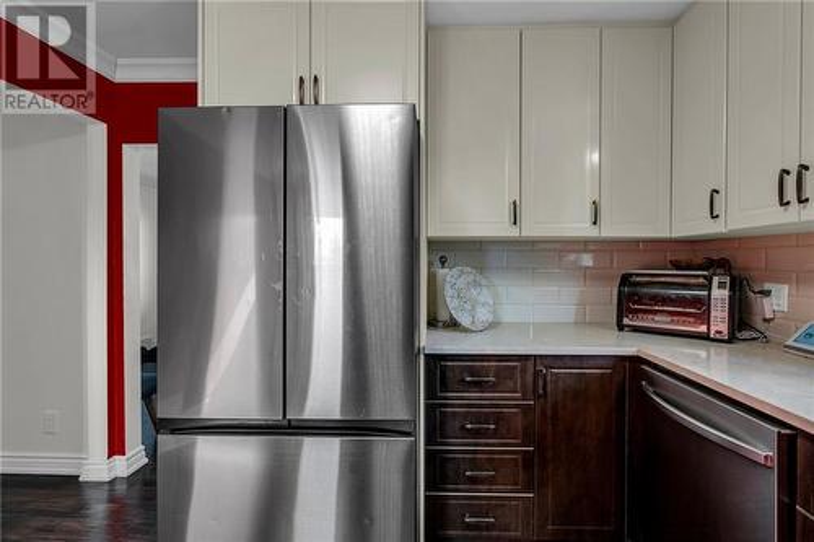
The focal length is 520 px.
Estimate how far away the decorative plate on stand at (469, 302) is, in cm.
245.9
